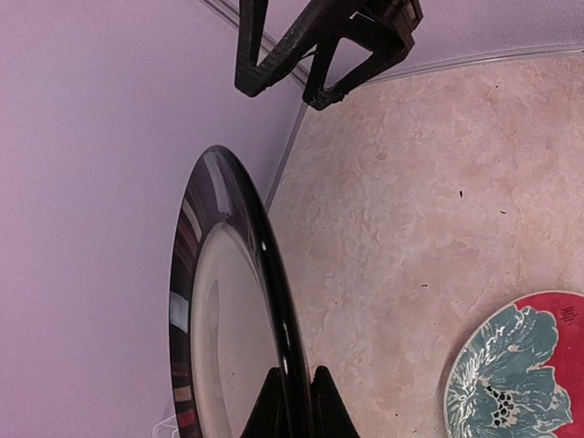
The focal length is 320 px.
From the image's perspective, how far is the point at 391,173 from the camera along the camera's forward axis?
0.482m

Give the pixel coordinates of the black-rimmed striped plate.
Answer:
(228,338)

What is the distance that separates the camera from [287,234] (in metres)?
0.591

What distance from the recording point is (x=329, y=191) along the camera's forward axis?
1.834ft

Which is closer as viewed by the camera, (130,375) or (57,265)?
(57,265)

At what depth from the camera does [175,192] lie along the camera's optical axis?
0.554 meters

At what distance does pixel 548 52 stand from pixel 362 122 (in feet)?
1.192

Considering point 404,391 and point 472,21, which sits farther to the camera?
point 472,21

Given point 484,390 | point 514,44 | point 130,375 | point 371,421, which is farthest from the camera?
point 130,375

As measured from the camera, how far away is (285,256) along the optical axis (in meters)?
0.572

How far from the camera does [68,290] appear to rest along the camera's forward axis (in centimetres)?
42.1

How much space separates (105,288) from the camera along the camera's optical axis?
1.527ft

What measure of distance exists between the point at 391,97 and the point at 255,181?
0.324 m

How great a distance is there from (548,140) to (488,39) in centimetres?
23.1

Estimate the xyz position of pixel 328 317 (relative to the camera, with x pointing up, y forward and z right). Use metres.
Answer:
(-0.144, 0.460, 0.052)

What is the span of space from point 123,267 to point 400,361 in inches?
17.66

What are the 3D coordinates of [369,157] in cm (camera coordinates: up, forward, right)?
(10.5, 52.7, 12.8)

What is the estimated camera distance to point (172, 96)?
535 mm
